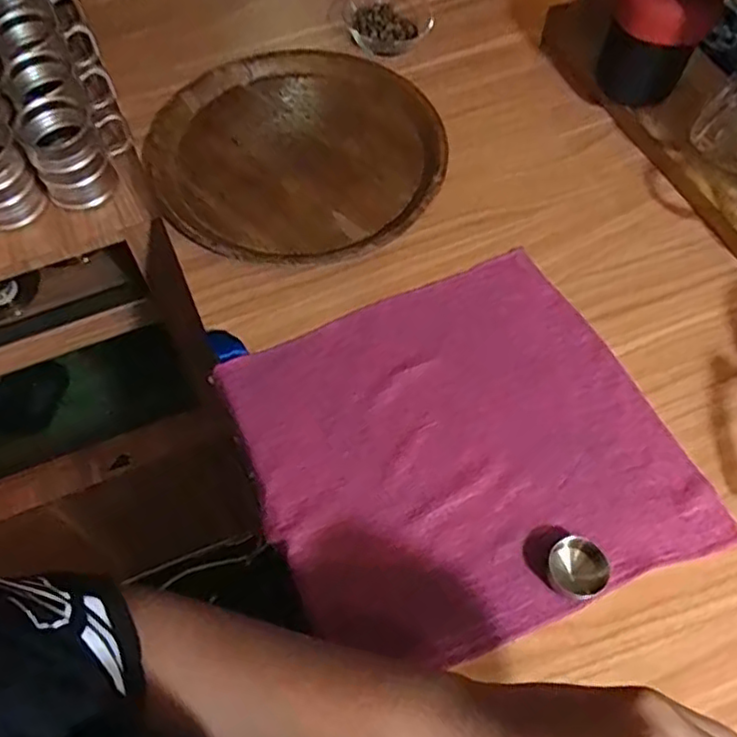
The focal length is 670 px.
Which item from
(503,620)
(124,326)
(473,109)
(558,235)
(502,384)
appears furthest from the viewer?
(124,326)

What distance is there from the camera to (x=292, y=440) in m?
0.55

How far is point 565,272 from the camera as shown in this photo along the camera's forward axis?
62.7 cm

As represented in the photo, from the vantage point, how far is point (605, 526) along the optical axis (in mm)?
517

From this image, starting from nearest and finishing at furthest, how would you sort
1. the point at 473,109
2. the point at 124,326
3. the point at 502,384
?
the point at 502,384 → the point at 473,109 → the point at 124,326

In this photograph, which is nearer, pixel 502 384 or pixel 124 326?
pixel 502 384

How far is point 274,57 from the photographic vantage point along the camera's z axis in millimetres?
731

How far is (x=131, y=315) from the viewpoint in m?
0.83

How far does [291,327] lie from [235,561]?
3.254 ft

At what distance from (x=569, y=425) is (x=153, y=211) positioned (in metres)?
0.47

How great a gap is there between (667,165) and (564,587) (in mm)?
431

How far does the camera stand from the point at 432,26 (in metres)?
0.76

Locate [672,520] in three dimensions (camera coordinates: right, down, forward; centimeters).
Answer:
(23.1, 11.6, 51.8)

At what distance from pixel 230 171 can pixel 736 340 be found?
510 millimetres

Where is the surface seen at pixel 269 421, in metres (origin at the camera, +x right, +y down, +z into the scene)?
(-0.083, 0.045, 0.558)

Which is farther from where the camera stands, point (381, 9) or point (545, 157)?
point (381, 9)

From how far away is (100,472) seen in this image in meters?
1.06

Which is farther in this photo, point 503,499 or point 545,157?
point 545,157

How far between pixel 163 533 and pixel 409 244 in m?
0.74

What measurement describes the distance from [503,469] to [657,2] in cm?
44.1

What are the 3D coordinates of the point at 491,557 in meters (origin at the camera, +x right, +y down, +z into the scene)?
(0.092, 0.142, 0.502)

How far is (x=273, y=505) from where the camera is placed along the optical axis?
0.52 meters

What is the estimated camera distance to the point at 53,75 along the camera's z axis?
697mm
